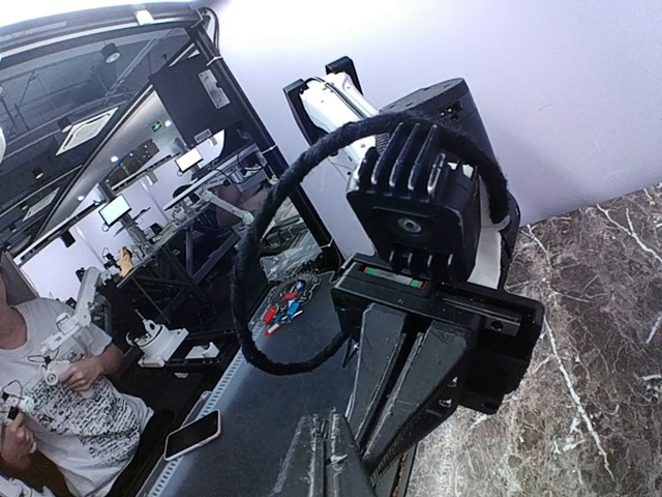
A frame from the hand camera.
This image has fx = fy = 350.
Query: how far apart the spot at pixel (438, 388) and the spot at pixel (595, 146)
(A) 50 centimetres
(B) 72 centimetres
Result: B
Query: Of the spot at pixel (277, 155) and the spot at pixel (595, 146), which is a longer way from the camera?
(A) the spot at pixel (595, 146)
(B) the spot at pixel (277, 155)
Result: B
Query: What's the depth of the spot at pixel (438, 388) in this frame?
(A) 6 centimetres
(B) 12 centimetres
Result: B
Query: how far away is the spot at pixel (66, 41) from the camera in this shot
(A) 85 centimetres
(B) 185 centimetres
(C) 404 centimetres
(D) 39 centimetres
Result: D
